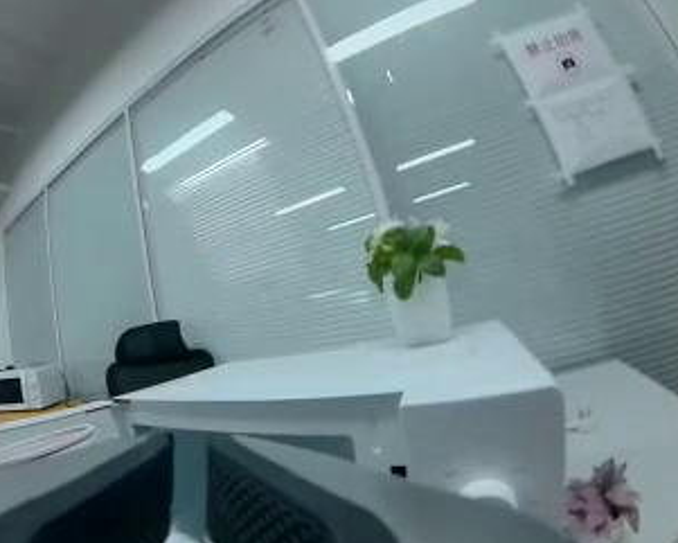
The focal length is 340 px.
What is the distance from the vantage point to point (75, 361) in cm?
168.7

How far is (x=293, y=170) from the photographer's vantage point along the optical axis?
1.223 meters

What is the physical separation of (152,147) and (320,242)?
3.421ft

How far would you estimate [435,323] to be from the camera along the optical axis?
38.5 centimetres

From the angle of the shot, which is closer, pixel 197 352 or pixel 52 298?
pixel 197 352

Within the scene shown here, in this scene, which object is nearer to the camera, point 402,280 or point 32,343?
point 402,280

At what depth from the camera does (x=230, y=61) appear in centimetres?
132.1

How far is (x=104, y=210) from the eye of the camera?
62.70 inches

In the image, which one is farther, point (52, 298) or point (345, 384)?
point (52, 298)

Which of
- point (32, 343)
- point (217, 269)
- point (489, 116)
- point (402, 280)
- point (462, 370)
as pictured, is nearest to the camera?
point (462, 370)

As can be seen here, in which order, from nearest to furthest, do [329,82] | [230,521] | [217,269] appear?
[230,521]
[329,82]
[217,269]

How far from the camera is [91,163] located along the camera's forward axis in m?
1.650

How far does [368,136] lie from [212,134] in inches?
26.95

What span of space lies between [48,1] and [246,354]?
2.923m

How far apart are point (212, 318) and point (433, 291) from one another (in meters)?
1.140

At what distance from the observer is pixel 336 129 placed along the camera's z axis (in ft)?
3.848

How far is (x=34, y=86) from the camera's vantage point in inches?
78.55

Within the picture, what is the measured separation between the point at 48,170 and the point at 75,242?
792 mm

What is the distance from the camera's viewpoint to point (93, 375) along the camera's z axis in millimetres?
1620

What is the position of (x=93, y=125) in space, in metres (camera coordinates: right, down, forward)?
(-1.476, -0.969, 1.640)

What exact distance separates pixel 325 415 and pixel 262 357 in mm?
1049

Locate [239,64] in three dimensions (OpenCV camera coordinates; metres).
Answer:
(-0.370, -0.913, 1.305)

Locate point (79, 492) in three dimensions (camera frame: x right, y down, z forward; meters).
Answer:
(-0.053, 0.052, 0.053)
